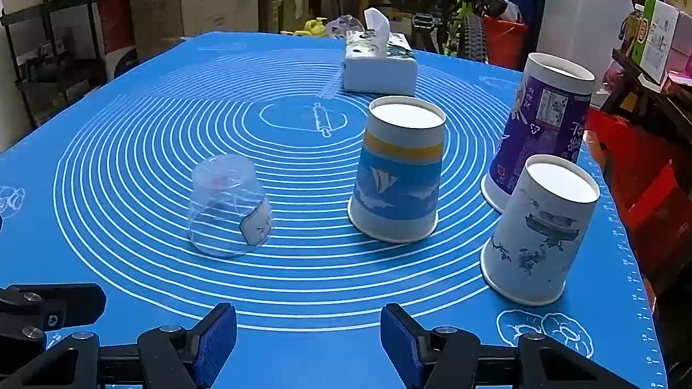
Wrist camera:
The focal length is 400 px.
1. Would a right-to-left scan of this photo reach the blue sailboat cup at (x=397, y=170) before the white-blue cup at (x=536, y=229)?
no
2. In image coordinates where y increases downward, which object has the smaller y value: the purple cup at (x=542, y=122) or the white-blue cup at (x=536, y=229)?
the purple cup
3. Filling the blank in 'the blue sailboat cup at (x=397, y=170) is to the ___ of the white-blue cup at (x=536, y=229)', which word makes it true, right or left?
left
